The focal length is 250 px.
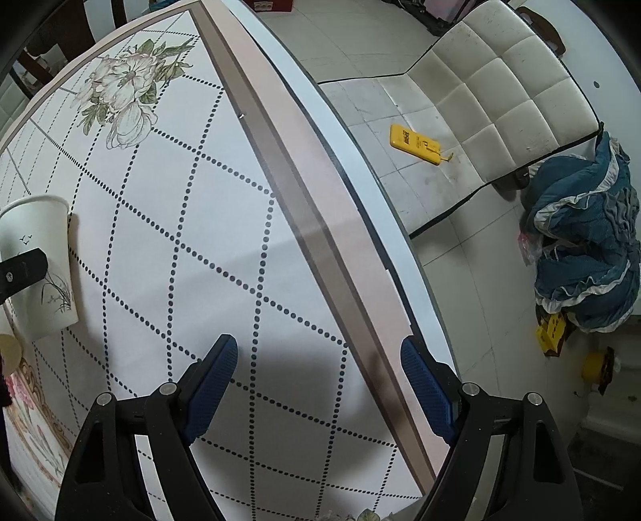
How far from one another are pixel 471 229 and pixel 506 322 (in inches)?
22.93

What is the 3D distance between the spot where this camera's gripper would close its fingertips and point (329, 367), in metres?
0.034

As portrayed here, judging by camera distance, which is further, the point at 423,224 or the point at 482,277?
the point at 482,277

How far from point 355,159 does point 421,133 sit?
19.87 inches

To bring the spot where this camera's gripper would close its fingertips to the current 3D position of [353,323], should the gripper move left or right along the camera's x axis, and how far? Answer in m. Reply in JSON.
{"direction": "right", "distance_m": 0.022}

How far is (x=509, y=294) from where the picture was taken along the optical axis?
1082 mm

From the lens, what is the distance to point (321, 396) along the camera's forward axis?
150mm

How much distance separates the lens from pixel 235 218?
0.476 ft

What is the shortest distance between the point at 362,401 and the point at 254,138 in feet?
0.650

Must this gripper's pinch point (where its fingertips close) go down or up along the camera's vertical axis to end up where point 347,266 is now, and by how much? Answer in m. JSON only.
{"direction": "up", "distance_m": 0.040}

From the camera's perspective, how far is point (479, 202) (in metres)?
1.058

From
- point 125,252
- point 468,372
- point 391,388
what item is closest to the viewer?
point 125,252

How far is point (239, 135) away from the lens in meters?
0.147

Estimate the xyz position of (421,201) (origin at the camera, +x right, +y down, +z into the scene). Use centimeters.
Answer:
(23.0, -15.7, 50.3)

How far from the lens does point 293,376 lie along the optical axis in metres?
0.147

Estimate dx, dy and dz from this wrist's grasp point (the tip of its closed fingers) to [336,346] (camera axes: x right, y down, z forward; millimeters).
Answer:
(10, 11, 24)

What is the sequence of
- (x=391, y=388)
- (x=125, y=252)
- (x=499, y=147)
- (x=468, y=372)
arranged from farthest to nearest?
(x=468, y=372), (x=499, y=147), (x=391, y=388), (x=125, y=252)

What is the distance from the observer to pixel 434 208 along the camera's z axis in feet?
1.667

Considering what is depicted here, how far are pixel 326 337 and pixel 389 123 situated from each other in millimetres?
559

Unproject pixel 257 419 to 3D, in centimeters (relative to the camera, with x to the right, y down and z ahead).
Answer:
(-4.1, 9.9, 14.1)

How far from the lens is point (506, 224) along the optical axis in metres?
1.102

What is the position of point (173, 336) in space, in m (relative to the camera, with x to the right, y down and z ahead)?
(-0.092, 0.041, 0.134)

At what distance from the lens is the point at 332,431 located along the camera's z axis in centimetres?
15.0

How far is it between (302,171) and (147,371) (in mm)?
173

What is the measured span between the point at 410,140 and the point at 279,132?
479 mm

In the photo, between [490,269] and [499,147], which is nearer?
[499,147]

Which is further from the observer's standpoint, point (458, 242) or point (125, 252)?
point (458, 242)
